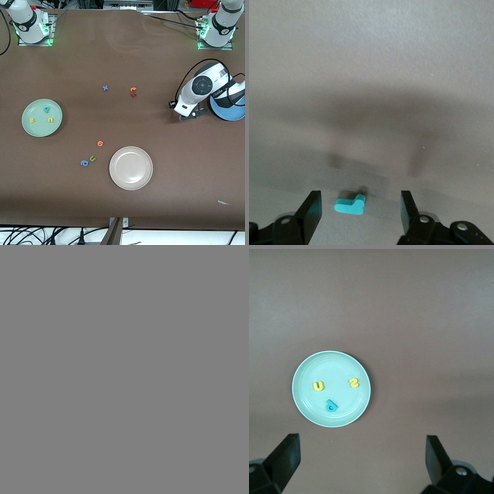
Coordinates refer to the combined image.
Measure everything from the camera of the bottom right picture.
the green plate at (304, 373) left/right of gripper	left
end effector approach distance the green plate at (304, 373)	15.3 in
